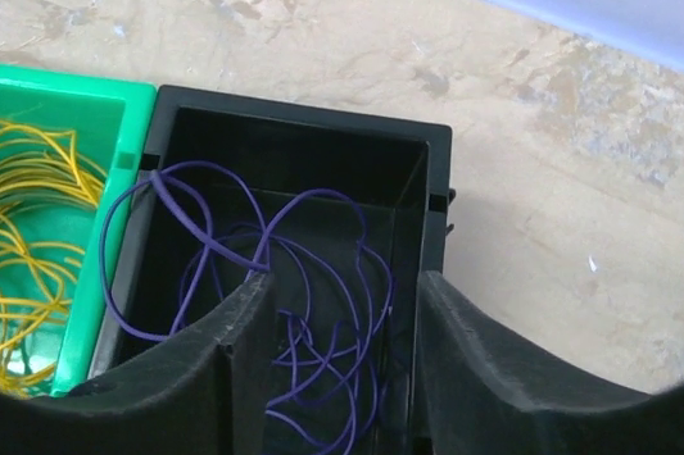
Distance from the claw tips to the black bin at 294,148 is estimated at 10.6 cm.
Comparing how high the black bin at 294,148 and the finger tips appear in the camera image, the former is higher.
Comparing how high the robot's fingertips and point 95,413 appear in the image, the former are higher.
